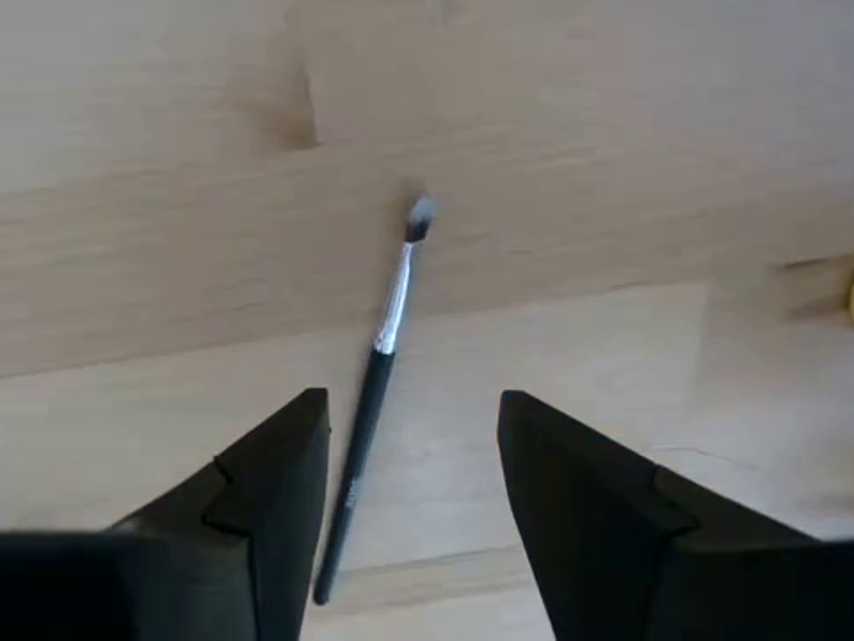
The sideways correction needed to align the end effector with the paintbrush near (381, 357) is 0.6 centimeters to the left.
